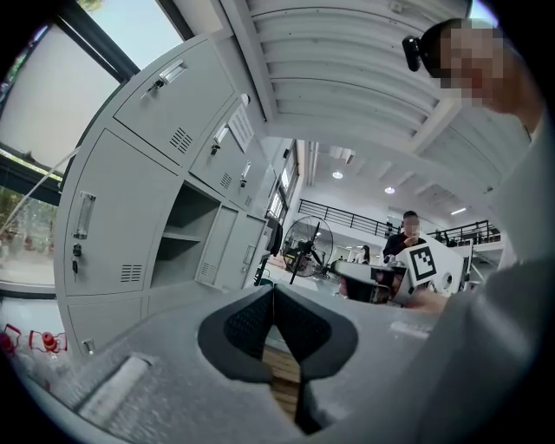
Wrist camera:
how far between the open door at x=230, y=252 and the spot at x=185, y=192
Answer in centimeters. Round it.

49 centimeters

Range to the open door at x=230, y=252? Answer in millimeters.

620 millimeters

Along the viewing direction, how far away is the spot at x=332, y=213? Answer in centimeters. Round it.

597 centimeters

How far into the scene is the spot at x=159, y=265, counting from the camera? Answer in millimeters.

593 millimeters

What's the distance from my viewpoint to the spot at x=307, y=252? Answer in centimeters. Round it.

161 centimeters

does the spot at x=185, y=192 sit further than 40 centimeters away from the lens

yes

